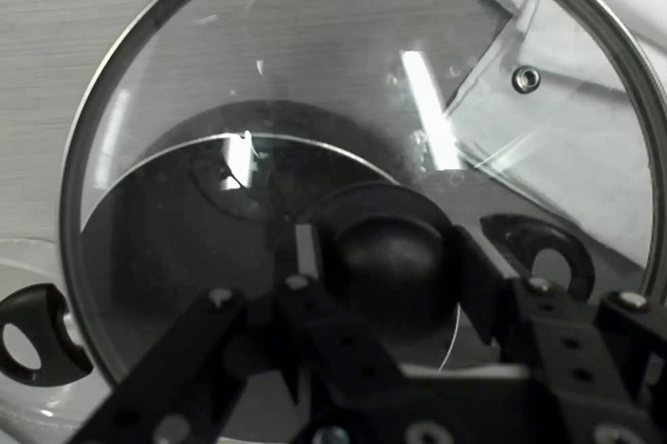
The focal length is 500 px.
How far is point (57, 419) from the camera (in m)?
0.514
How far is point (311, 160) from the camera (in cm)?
19.9
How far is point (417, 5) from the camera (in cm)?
32.4
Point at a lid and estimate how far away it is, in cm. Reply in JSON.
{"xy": [308, 76], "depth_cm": 34.8}
